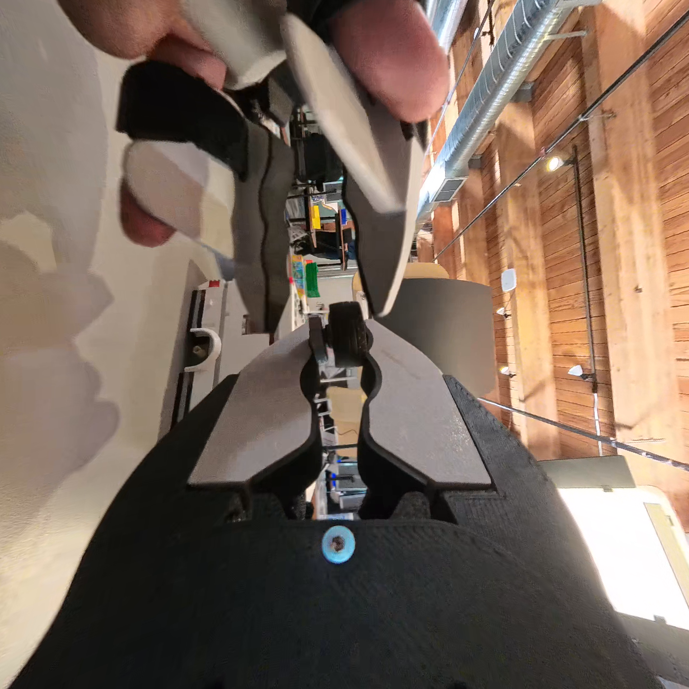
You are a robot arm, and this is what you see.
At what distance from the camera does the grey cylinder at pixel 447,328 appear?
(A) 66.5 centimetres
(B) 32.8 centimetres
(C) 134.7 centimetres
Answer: A
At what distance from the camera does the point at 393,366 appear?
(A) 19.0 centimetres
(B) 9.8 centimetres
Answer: B
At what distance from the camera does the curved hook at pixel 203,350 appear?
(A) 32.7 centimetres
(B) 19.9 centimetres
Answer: B
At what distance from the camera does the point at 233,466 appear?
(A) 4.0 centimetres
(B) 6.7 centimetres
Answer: B
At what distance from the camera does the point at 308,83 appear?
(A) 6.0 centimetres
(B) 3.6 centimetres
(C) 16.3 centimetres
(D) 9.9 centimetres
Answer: A
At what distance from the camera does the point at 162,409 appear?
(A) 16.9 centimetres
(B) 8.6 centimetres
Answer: A
